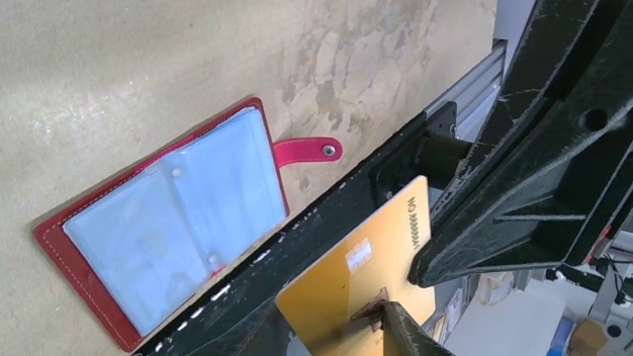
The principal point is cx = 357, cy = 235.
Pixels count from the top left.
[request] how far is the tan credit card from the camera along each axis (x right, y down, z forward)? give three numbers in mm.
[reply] (0, 12, 129)
